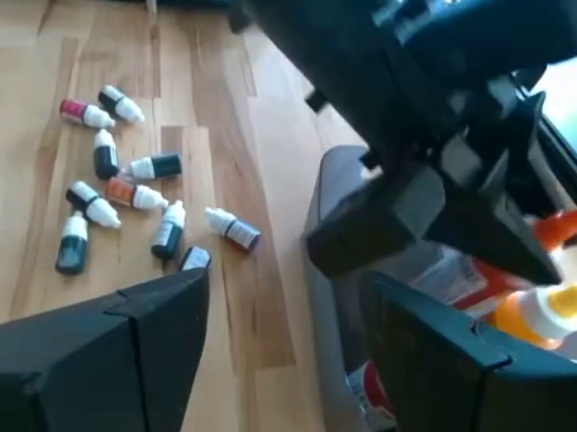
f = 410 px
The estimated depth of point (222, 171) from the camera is 36cm.
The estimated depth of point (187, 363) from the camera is 8cm.
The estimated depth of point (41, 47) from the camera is 40cm.
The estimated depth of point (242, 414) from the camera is 25cm.
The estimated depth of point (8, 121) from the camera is 34cm.
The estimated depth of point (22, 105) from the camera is 35cm.
